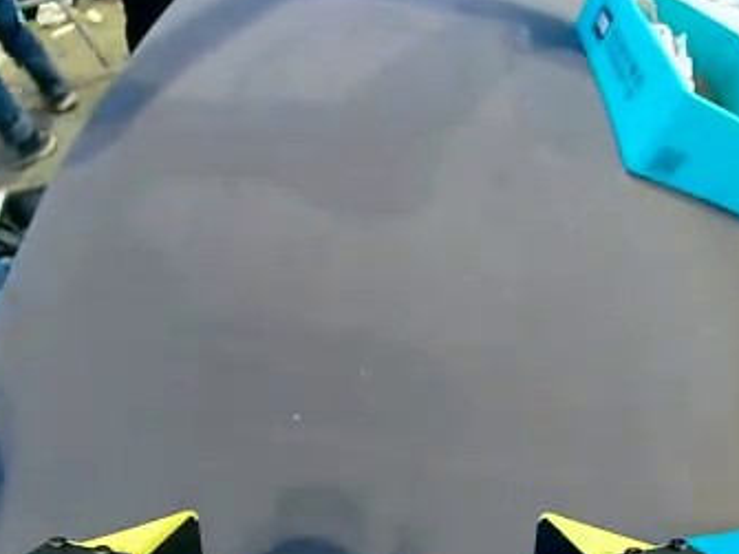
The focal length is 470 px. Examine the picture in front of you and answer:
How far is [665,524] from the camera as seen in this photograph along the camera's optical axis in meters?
0.300

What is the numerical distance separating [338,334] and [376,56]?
375 mm

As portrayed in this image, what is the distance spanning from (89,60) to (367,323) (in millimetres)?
2200

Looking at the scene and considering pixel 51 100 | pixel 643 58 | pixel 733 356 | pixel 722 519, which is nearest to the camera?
pixel 722 519

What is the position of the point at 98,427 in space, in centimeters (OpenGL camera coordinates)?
(-21.4, -10.9, -30.6)

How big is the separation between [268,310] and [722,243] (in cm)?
54.0

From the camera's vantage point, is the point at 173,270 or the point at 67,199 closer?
the point at 173,270

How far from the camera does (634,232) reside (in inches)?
17.57

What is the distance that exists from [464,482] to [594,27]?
2.192ft

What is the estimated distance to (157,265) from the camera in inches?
14.87

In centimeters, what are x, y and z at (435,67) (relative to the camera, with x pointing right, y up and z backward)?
(8.2, 26.8, -54.3)

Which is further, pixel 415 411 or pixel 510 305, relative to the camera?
pixel 510 305

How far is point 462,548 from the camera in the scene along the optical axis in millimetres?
287

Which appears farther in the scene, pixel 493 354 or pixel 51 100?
pixel 51 100

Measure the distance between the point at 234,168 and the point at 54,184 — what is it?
0.694ft

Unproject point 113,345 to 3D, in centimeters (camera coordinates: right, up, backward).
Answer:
(-21.1, -4.9, -33.9)

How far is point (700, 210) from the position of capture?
19.08 inches

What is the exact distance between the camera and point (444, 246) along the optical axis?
409mm

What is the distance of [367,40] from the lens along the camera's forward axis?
1.842 ft

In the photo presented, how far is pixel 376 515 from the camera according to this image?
296 millimetres

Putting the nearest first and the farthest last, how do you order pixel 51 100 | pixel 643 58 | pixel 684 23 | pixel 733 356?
pixel 733 356 → pixel 643 58 → pixel 684 23 → pixel 51 100

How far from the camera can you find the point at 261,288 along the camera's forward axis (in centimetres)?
37.4

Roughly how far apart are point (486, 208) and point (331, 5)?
416 mm
